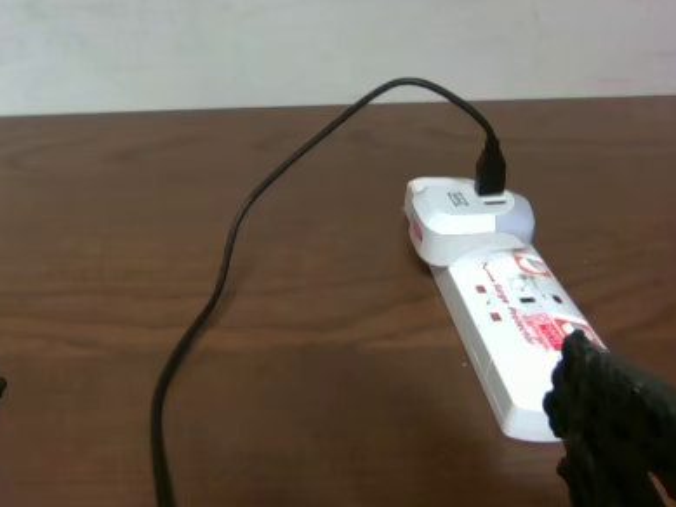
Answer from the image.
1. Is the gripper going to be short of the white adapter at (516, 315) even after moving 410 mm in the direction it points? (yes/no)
no
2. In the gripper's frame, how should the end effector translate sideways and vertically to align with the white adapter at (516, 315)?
You'd move 5.4 in to the right and 4.5 in down.
